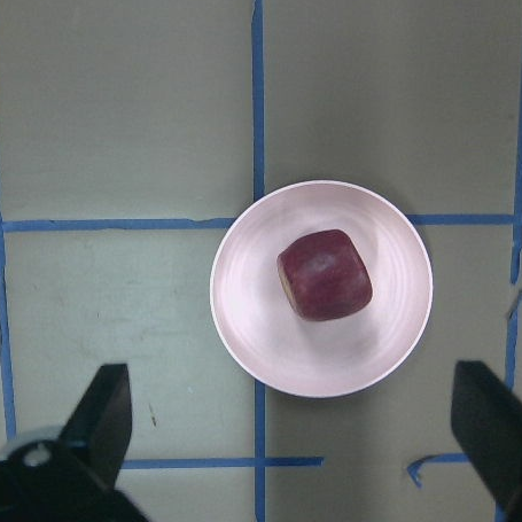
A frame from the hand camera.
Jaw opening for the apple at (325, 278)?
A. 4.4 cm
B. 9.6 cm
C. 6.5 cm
C
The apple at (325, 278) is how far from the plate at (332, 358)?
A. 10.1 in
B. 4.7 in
B
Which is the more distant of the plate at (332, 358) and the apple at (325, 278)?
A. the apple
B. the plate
B
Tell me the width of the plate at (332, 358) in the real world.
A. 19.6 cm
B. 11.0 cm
A
